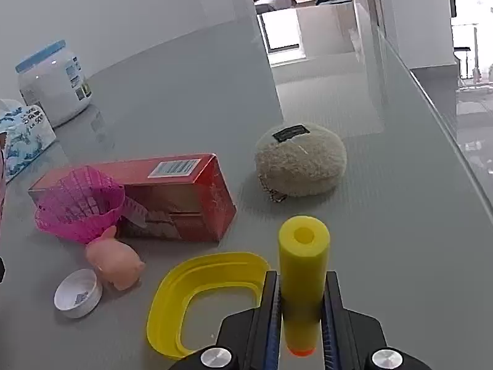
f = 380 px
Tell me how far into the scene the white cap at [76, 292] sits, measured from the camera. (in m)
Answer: Close to 0.239 meters.
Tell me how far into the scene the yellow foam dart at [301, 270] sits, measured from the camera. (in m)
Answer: Close to 0.090 meters.
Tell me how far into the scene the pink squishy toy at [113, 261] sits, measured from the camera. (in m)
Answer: Close to 0.225 meters.
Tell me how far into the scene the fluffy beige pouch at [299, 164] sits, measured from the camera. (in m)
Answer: Close to 0.254 meters.
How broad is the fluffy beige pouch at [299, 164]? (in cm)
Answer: Somewhere near 6.5 centimeters.
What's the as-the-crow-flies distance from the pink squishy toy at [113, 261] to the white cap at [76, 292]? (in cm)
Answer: About 5.3 centimeters apart.
